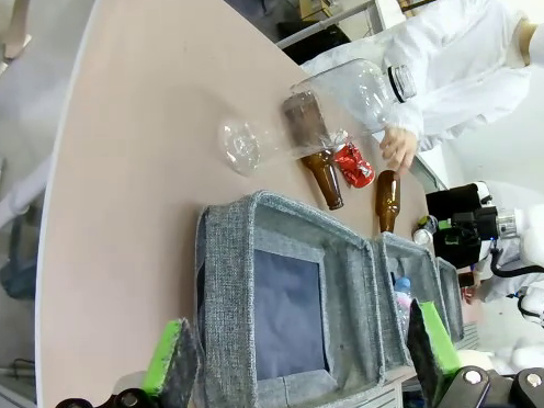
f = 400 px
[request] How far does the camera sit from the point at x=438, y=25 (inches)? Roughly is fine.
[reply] Roughly 35 in from the viewpoint.
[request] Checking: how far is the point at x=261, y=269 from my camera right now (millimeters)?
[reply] I'd estimate 473 mm.
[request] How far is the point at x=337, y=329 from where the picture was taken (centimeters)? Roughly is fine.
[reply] The depth is 56 cm.
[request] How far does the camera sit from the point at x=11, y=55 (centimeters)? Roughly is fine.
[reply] Around 108 cm.
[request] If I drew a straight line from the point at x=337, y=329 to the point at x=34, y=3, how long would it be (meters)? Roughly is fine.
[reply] My estimate is 1.47 m.
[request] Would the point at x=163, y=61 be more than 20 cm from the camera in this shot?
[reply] Yes.
